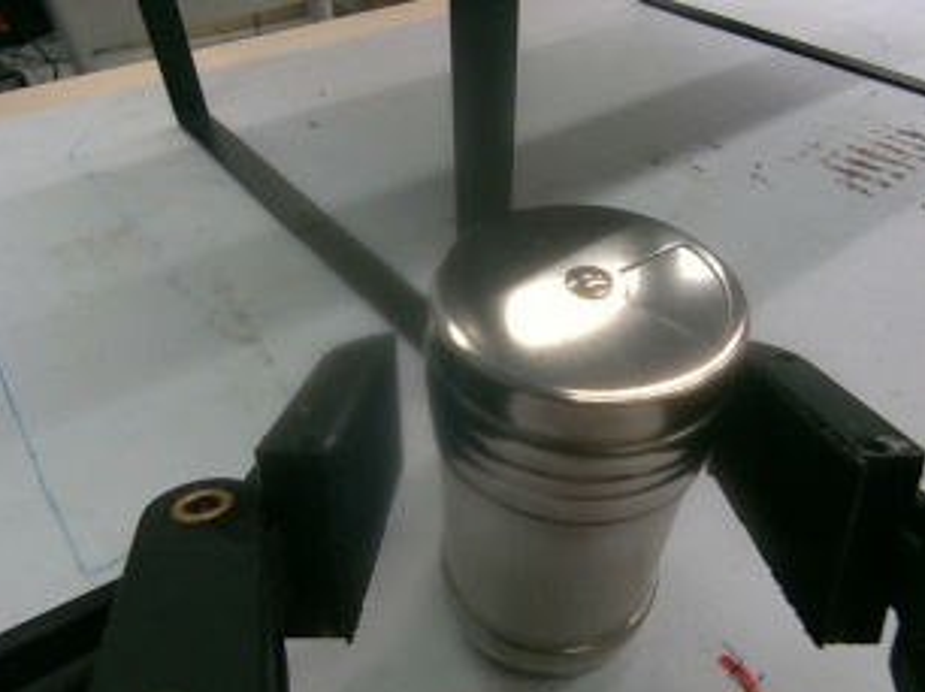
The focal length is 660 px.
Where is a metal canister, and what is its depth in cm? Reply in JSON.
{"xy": [587, 333], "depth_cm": 6.9}
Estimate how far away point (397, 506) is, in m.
0.154
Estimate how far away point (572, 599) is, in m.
0.090
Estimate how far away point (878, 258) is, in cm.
22.7
